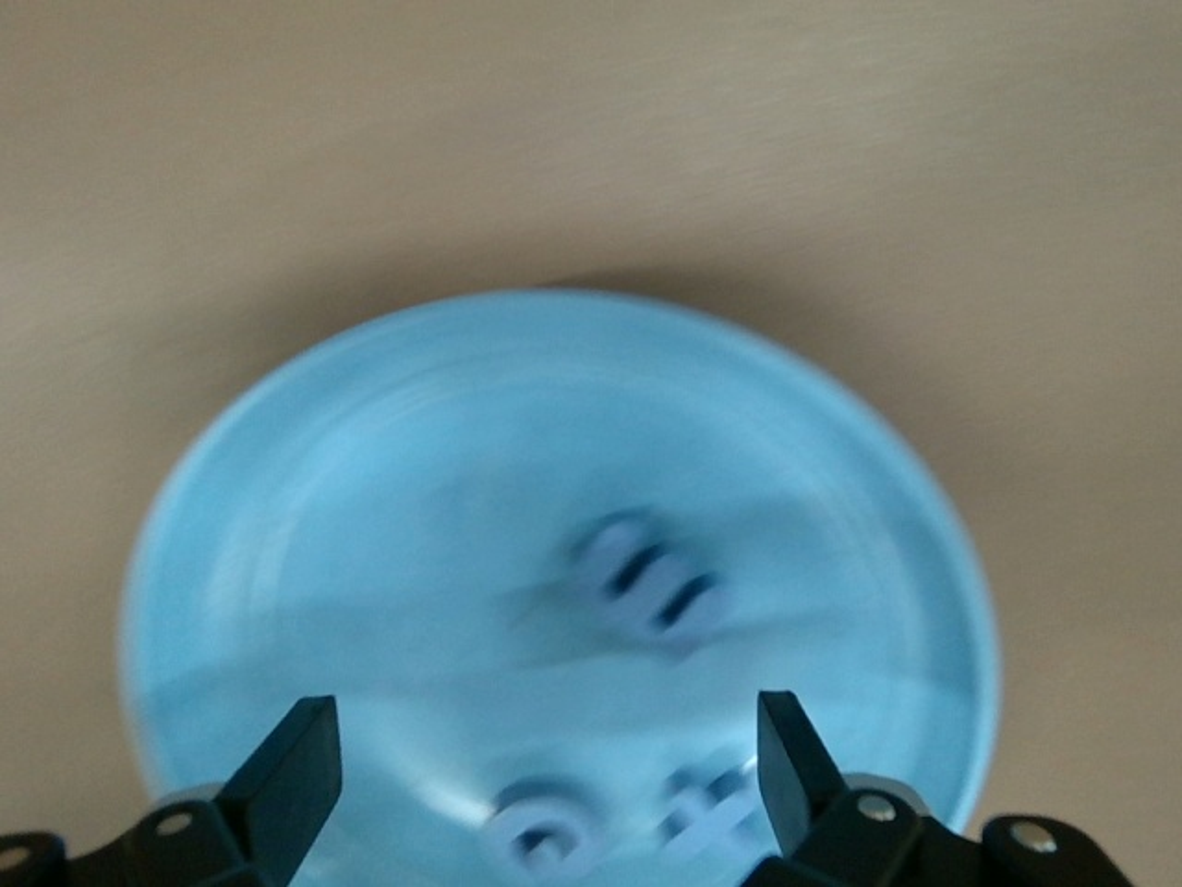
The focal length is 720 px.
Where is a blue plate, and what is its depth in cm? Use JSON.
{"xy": [372, 520], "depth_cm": 17.4}
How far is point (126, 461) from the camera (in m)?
0.178
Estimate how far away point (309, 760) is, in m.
0.132
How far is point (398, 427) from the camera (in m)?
0.165
